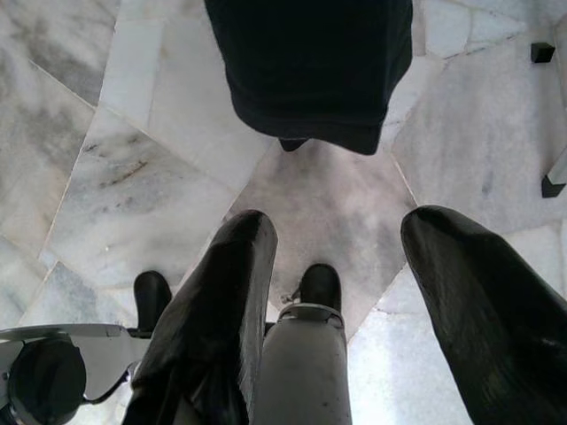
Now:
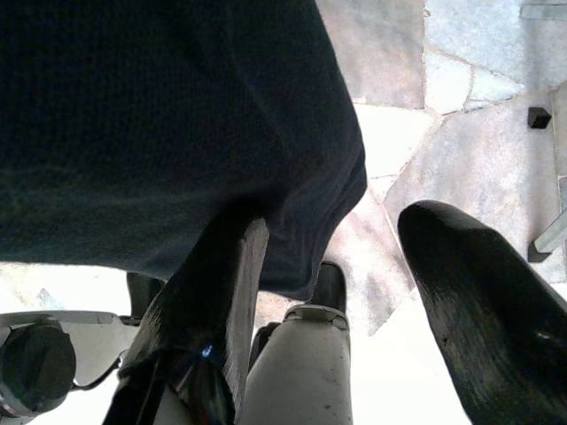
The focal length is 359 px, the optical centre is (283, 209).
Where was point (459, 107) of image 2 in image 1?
[460, 50]
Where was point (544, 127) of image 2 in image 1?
[548, 60]
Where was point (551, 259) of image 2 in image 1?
[566, 193]
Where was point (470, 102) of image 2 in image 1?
[472, 44]
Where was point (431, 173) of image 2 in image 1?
[438, 116]
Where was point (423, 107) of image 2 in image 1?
[424, 53]
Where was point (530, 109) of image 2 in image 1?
[532, 45]
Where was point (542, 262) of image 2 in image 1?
[556, 197]
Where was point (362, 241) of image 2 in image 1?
[372, 189]
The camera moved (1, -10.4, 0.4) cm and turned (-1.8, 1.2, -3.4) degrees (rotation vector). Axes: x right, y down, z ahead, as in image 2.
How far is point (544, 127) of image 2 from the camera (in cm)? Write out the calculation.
Match in image 1: (548, 60)
Lens distortion: small
Corrected for the turn = (548, 60) rotated by (1.8, -1.2, 3.4) degrees = (548, 65)
Disparity in y = 65 - 127 = -62 px
Pixels from centre = 65 - 209 = -144 px
Depth = (focal length × move down - pixels from centre × move ahead) / disparity = (359 × (-10.4) - (-144) × 0.4) / (-62) = (-3733.6 - (-57.6)) / (-62) = -3676 / (-62) = 59.3 cm
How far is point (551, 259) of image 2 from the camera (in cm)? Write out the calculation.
Match in image 1: (566, 193)
Lens distortion: small
Corrected for the turn = (566, 193) rotated by (1.8, -1.2, 3.4) degrees = (555, 198)
Disparity in y = 198 - 259 = -61 px
Pixels from centre = 198 - 209 = -11 px
Depth = (focal length × move down - pixels from centre × move ahead) / disparity = (359 × (-10.4) - (-11) × 0.4) / (-61) = (-3733.6 - (-4.4)) / (-61) = -3729.2 / (-61) = 61.1 cm
